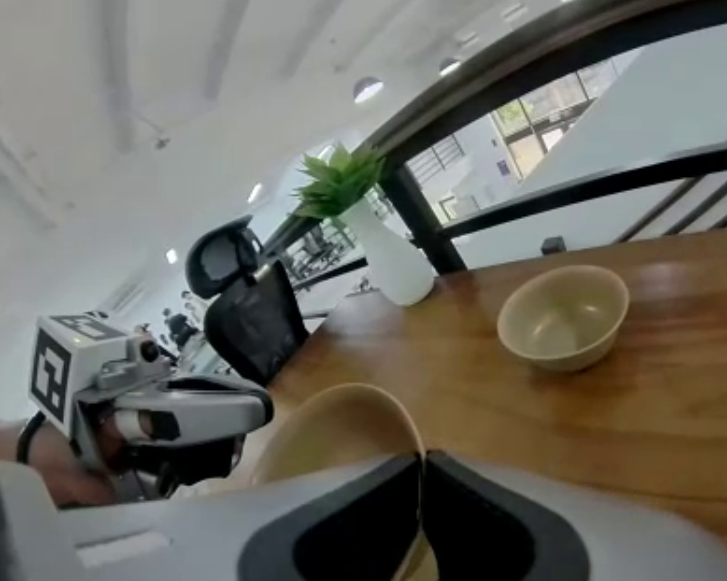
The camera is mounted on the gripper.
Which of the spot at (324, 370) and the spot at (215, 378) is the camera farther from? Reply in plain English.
In this photo, of the spot at (324, 370) and the spot at (215, 378), the more distant one is the spot at (324, 370).

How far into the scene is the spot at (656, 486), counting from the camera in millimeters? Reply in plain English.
The image puts the spot at (656, 486) at a depth of 90 mm.

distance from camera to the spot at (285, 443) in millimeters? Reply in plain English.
Seen from the camera, the spot at (285, 443) lies at a depth of 153 mm.

